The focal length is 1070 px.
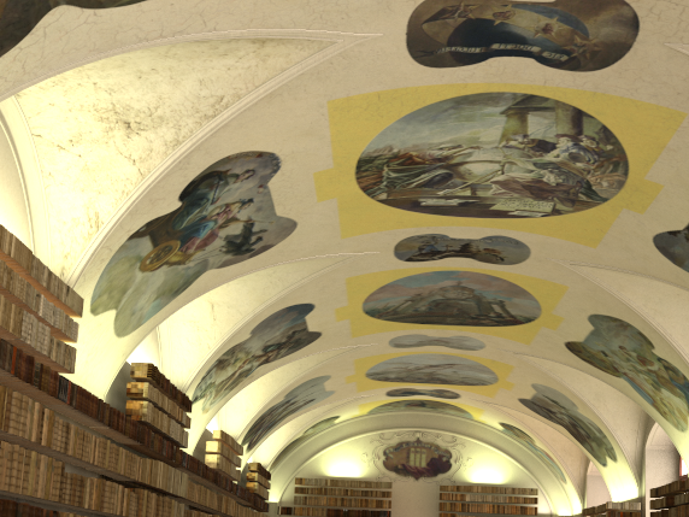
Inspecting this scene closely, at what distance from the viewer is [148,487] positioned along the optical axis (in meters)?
17.4

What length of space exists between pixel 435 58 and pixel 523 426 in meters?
24.4

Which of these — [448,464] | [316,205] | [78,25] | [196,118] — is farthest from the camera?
[448,464]

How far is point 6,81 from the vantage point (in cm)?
928

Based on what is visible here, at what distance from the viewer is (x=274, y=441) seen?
3552 cm

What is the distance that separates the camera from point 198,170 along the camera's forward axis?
43.4 ft

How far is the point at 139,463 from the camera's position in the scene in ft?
52.4

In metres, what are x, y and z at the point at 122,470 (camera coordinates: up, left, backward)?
(-3.00, 3.15, -14.94)

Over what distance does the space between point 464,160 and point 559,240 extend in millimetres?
3504

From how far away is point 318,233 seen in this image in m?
17.3

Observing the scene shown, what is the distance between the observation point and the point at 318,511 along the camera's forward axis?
3627 cm

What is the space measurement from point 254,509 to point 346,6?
25058mm

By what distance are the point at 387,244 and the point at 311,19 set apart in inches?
319

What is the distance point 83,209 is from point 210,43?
2.97 meters

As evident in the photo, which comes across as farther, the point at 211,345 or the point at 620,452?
the point at 620,452

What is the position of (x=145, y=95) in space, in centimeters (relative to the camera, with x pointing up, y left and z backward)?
(177, 219, -1196)

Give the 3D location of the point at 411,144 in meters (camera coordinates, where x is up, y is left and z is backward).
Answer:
(1.52, -0.90, -14.51)

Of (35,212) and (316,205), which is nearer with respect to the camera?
(35,212)

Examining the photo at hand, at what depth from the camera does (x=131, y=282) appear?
14.7 metres

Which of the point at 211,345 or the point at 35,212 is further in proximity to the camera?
the point at 211,345

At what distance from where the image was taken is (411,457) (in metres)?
37.5

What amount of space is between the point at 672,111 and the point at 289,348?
42.7ft

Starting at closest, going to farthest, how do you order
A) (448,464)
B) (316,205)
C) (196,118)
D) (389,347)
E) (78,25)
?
(78,25) < (196,118) < (316,205) < (389,347) < (448,464)
